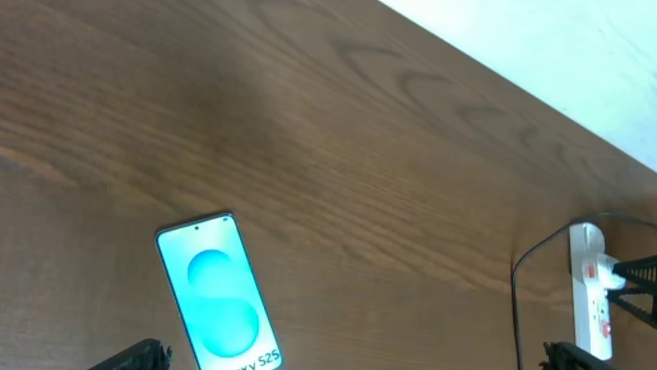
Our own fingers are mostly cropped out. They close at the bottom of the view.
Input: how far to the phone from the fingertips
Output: About 11.2 in from the phone.
